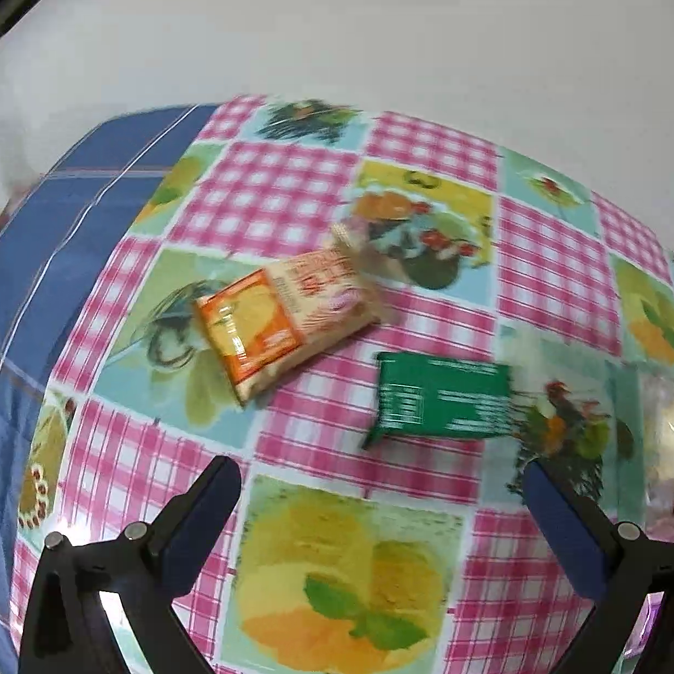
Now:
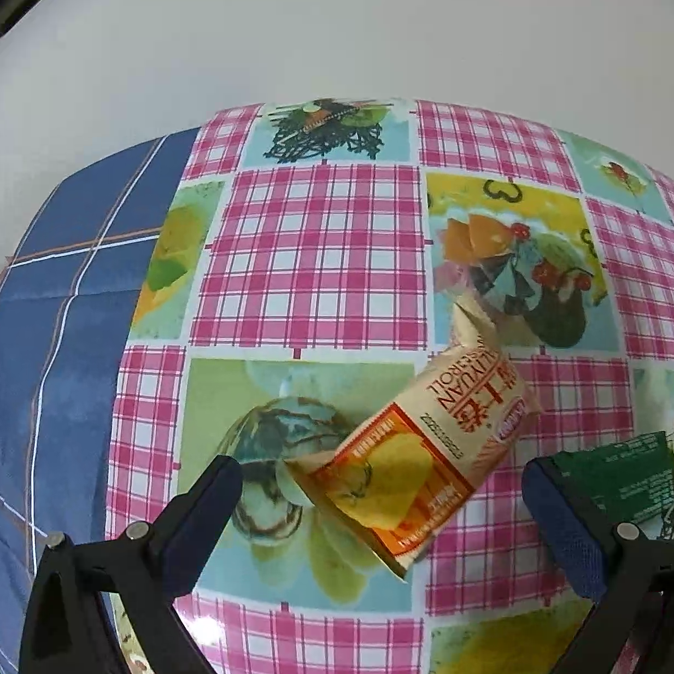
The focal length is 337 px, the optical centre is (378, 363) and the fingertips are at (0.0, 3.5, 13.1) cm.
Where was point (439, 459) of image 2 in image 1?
[281, 310]
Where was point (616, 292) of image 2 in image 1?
[501, 265]
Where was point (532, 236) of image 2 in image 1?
[432, 212]
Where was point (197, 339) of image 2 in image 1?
[171, 238]
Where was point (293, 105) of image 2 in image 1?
[290, 101]
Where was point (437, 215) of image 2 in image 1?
[360, 188]
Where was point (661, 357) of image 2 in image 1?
[538, 326]
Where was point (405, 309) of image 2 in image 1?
[310, 239]
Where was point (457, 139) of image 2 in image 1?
[400, 140]
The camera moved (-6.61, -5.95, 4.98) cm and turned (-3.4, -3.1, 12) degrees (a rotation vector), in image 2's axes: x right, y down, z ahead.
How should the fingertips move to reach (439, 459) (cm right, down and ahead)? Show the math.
In image 1: (281, 310)
Lens distortion: small
Without the rotation = (281, 310) rotated by (3.4, 3.1, -12) degrees = (289, 310)
Disparity in x = 289 - 439 = -150 px
Pixels from centre = 289 - 378 = -89 px
Depth = (focal length * move right - pixels from centre * move ahead) / disparity = (337 * (-6.61) - (-89) * 4.98) / (-150) = (-2227.57 - (-443.22)) / (-150) = -1784.35 / (-150) = 11.9 cm
Right of the camera = (x - centre x) * depth / focal length = (439 - 378) * 11.9 / 337 = 2.2 cm
Down from the camera = (y - centre y) * depth / focal length = (459 - 363) * 11.9 / 337 = 3.4 cm
From the fingertips = (right, down, depth) - fingertips = (2.2, 3.4, 11.9) - (0.0, 3.5, 13.1) = (2.2, -0.1, -1.2) cm
If I closed now, would that point be between the fingertips? maybe
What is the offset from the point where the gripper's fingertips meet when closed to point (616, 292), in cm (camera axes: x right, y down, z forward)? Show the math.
In image 1: (501, 265)
Lens distortion: too large to triangulate
Depth: about 17.0 cm
Right of the camera: about 15.0 cm
Down from the camera: about -4.4 cm
From the fingertips = (right, down, depth) - fingertips = (15.0, -4.4, 17.0) - (0.0, 3.5, 13.1) = (15.0, -7.9, 3.9) cm
If I closed now, would that point be between the fingertips? no
